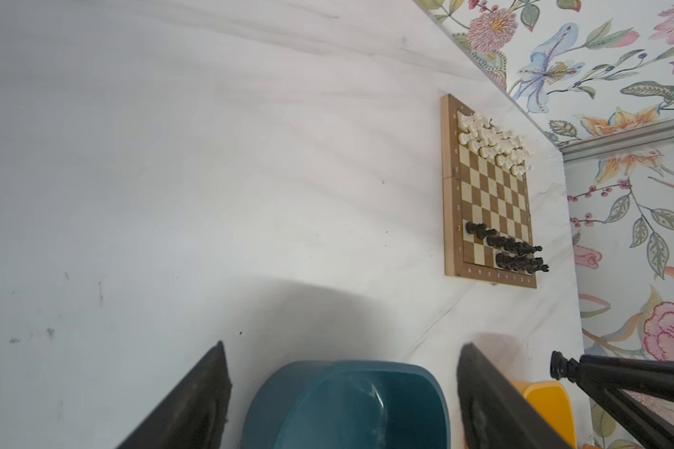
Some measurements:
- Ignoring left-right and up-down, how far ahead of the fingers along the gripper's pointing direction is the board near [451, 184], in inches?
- Around 12.3 inches forward.
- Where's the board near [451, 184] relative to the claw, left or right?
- Easy: right.
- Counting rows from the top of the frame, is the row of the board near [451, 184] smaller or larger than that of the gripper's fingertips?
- The row number is smaller for the board near [451, 184].
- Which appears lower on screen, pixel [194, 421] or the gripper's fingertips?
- Pixel [194, 421] is lower in the image.
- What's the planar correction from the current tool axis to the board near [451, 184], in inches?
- Shift 5.7 inches right and 3.9 inches down.
